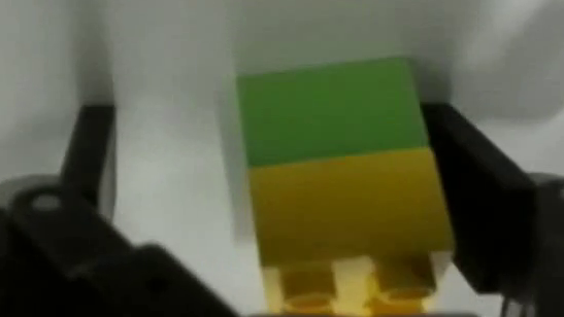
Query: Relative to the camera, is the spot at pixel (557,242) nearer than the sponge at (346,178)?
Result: yes
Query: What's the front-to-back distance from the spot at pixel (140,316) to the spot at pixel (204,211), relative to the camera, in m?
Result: 0.114
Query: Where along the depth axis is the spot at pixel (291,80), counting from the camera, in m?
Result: 0.153
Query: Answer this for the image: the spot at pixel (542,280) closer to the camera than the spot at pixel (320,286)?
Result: yes
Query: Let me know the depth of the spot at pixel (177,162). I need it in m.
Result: 0.177
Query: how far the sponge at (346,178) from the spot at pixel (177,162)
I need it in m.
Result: 0.049
